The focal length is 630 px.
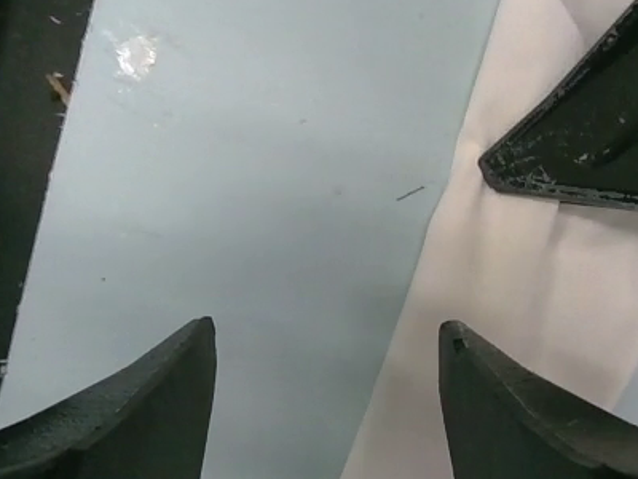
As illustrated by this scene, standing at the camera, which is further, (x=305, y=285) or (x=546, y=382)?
(x=305, y=285)

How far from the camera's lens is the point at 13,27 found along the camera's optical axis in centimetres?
19.7

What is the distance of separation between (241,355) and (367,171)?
0.234 ft

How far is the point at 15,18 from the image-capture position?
0.647ft

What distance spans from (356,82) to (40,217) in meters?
0.109

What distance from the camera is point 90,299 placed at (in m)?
0.193

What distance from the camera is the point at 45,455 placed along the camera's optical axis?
0.236 feet

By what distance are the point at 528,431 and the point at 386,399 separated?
0.130 meters

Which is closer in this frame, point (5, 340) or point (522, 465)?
point (522, 465)

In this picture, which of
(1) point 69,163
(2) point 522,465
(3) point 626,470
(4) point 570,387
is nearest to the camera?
(3) point 626,470

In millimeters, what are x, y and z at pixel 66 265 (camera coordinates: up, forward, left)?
(-8, 191, 77)

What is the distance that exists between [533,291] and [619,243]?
0.113 ft

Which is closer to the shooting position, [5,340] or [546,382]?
[546,382]

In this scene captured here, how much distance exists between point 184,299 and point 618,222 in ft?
0.480

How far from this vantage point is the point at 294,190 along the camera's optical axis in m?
0.197

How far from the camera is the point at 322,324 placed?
202 millimetres

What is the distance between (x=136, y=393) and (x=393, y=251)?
120 mm

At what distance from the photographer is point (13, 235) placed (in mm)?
200

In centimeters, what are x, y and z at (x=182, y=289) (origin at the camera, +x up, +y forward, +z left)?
(-1.6, 19.6, 4.3)

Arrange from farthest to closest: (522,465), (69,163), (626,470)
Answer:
(69,163) > (522,465) > (626,470)

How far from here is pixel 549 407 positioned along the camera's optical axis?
9.0cm

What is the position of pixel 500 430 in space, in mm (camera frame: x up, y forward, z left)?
(-29, 92, -27)

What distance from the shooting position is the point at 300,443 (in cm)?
20.5
